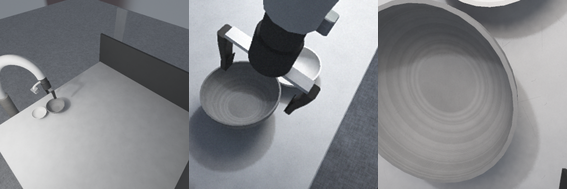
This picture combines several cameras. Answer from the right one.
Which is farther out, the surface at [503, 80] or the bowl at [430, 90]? Measured from the camera, the farther of the surface at [503, 80] and the bowl at [430, 90] is the bowl at [430, 90].
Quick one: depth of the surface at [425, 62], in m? From where the picture was taken, the surface at [425, 62] is about 0.213 meters away.
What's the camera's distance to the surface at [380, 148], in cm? Looking through the camera, the surface at [380, 148] is about 20.5 centimeters away.
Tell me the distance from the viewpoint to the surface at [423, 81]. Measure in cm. The surface at [423, 81] lies at roughly 22.0 centimeters from the camera.
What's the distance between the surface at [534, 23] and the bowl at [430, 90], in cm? The 3D distance between the surface at [534, 23] and the bowl at [430, 90] comes to 10.9 centimeters.
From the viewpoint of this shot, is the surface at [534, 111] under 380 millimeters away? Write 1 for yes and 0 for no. 1
